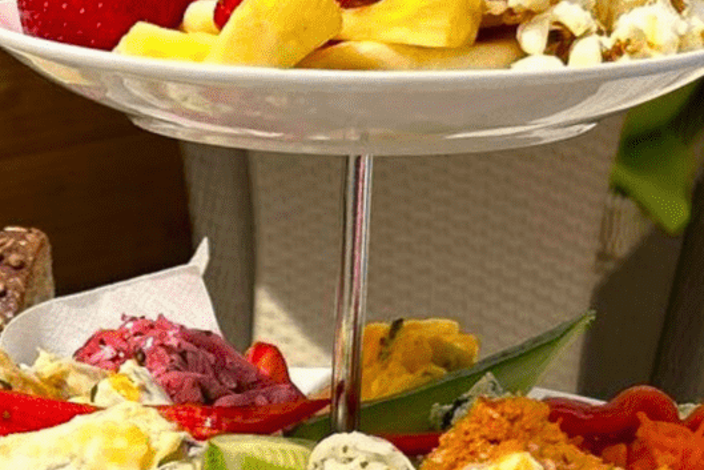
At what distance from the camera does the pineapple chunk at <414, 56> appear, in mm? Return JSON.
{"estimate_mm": 1068}

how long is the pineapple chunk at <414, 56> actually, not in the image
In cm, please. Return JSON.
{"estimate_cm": 7.3}

